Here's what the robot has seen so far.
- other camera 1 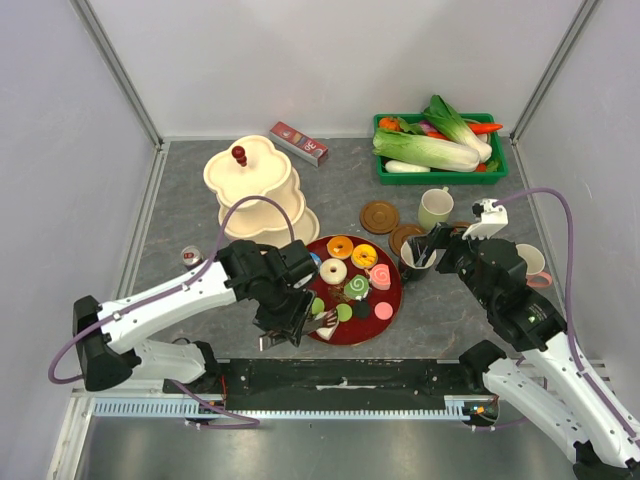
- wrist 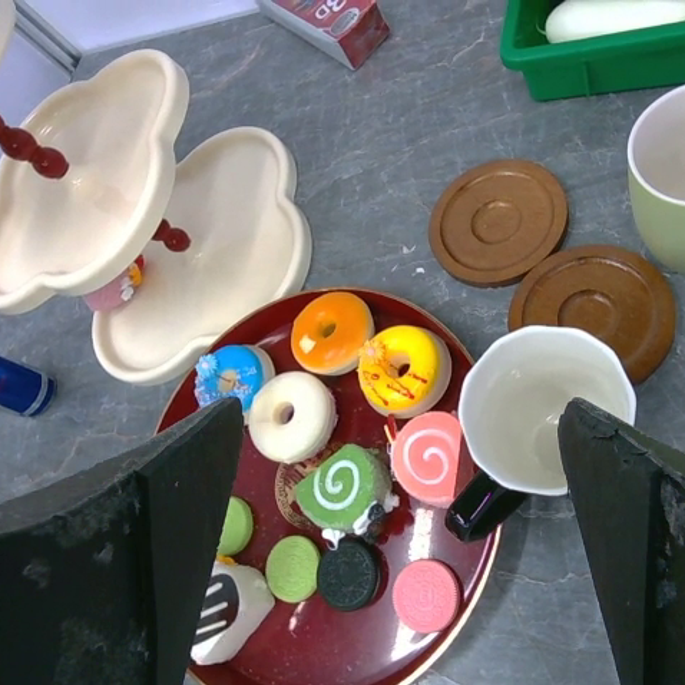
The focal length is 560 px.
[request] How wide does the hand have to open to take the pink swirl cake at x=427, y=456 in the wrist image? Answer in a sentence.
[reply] It's about 1.8 inches across.
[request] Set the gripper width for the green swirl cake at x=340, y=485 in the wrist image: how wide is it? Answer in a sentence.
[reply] I'd say 2.3 inches.
